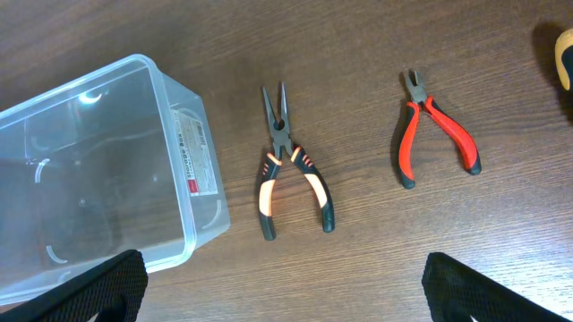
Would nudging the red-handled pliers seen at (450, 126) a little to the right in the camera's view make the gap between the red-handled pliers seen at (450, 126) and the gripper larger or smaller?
larger
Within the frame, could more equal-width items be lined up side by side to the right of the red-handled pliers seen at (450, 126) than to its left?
no
